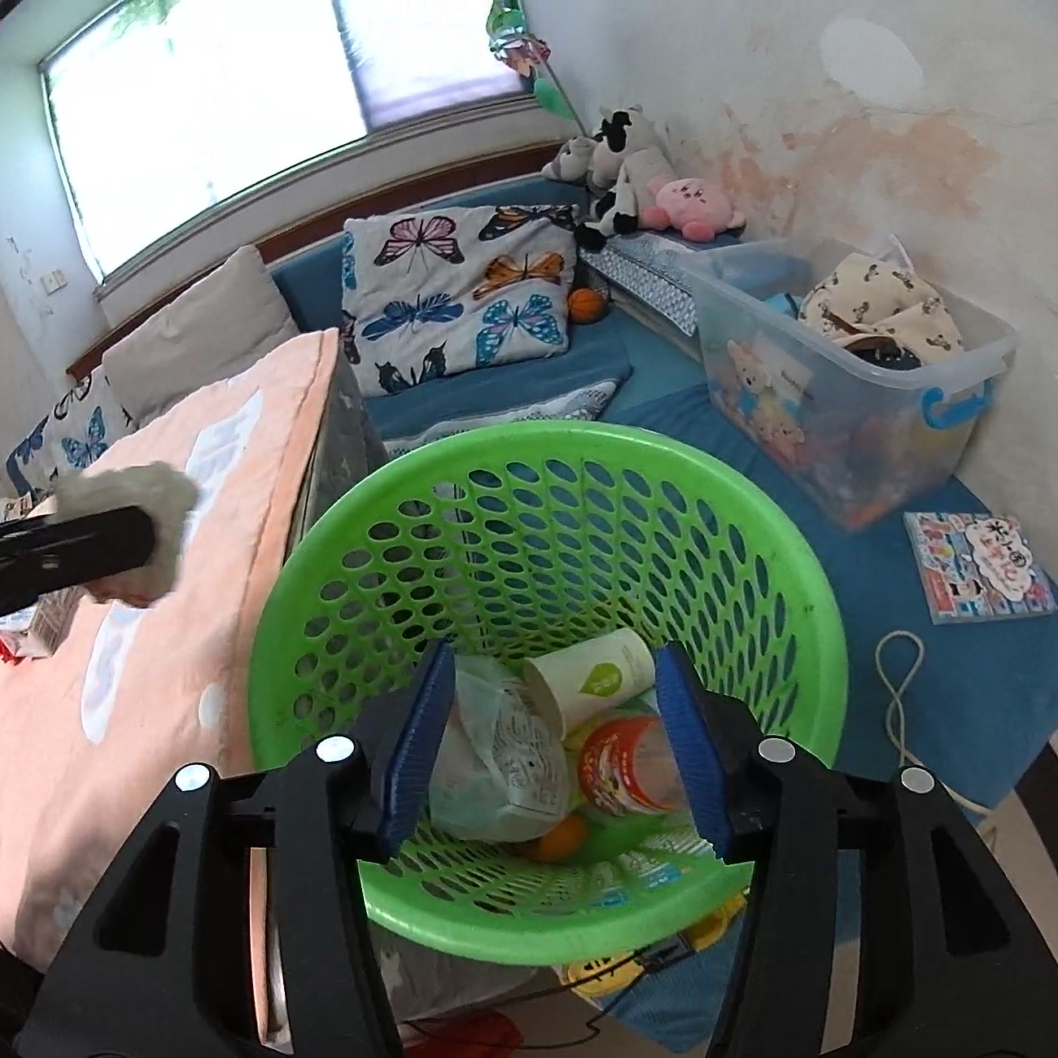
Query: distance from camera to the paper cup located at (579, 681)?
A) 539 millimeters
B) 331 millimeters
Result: B
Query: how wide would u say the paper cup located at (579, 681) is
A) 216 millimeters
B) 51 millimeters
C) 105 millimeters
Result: B
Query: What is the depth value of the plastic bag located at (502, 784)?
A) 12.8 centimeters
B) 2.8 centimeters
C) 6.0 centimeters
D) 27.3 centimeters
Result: D
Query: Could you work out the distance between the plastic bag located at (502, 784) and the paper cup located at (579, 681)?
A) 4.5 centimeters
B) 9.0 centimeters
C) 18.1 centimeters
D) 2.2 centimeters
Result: B
